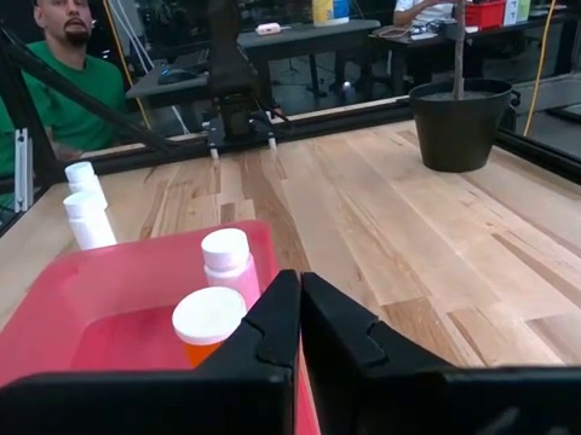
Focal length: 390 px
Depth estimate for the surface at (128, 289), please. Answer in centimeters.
34.1 cm

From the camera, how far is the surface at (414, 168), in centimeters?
56.5 cm

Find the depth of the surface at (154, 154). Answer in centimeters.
75.3 cm

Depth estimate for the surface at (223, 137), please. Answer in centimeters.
74.8 cm

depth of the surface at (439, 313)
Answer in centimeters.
31.1 cm

